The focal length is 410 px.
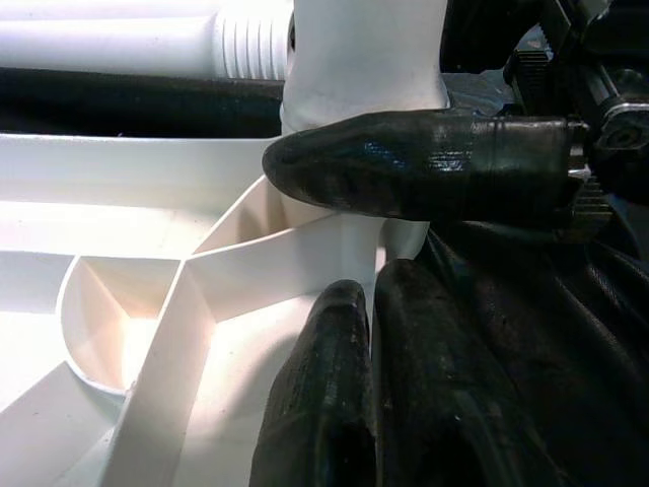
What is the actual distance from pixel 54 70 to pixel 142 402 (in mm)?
215

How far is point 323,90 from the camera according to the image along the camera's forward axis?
4.08 inches

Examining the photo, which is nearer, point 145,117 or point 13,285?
point 13,285

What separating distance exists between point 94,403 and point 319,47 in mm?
116

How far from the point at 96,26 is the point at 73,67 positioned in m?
0.03

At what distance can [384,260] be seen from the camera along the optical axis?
0.12 meters

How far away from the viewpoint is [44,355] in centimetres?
13.8

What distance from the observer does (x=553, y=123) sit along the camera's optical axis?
0.273ft

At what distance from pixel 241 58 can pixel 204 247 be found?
12.1cm

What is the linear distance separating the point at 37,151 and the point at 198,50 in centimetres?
9.1

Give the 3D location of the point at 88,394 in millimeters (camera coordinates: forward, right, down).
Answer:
(118, -68, 44)

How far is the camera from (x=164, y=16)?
0.719 ft

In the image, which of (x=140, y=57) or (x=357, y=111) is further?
(x=140, y=57)

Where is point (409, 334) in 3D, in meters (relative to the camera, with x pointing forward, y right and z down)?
(0.068, 0.013, 0.015)

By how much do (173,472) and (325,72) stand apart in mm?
113

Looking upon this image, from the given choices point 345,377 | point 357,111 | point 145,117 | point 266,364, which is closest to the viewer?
point 345,377

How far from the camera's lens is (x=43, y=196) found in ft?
0.64

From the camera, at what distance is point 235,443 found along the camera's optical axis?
0.385 feet

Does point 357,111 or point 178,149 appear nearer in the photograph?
point 357,111

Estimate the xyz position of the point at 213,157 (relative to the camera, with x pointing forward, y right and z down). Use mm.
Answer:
(167, -46, -33)

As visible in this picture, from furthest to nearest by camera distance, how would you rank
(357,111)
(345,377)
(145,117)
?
(145,117)
(357,111)
(345,377)

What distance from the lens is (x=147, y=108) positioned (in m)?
0.21

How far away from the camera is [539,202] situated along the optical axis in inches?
3.38
